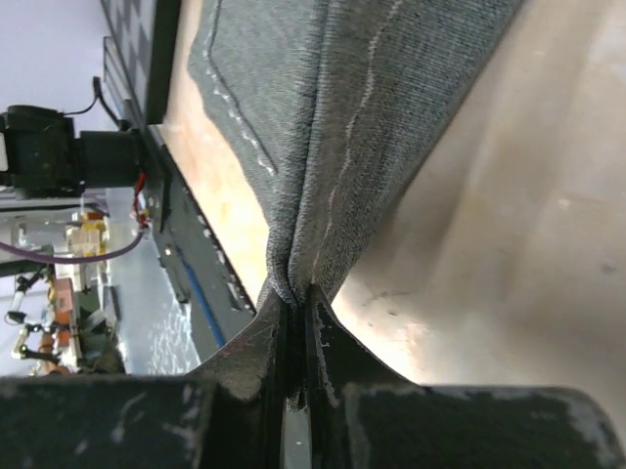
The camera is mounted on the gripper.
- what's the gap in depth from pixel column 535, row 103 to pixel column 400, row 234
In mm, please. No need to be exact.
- Roughly 46 mm
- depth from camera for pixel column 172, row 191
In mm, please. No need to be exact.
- Roughly 407 mm
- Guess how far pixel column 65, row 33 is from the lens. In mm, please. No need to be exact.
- Roughly 620 mm
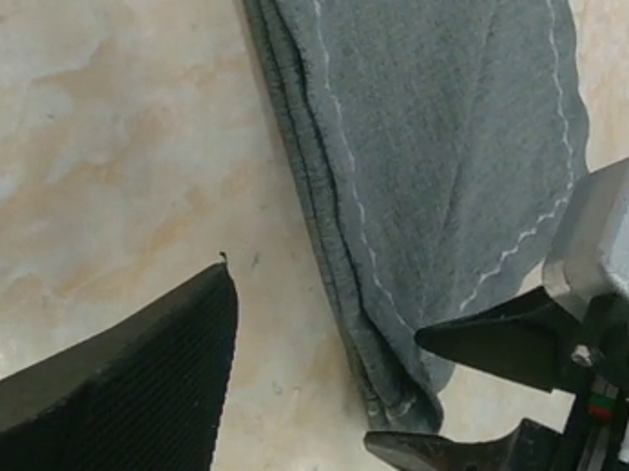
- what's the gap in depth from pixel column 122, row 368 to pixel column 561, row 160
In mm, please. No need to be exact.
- Roughly 356 mm
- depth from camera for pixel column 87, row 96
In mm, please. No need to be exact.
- Roughly 236 mm
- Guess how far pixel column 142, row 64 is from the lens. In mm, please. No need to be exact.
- Roughly 247 mm
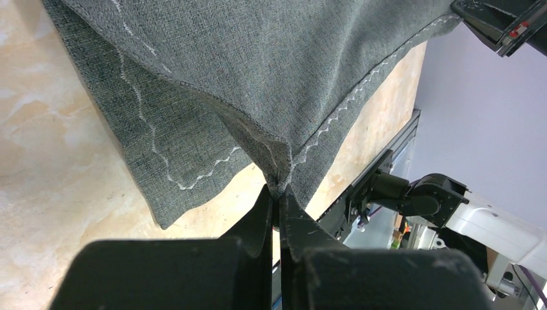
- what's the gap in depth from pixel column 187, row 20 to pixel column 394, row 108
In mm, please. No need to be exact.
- Roughly 381 mm
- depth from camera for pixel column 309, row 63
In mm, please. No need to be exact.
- Roughly 251 mm
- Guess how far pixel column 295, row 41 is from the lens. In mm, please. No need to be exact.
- Roughly 237 mm
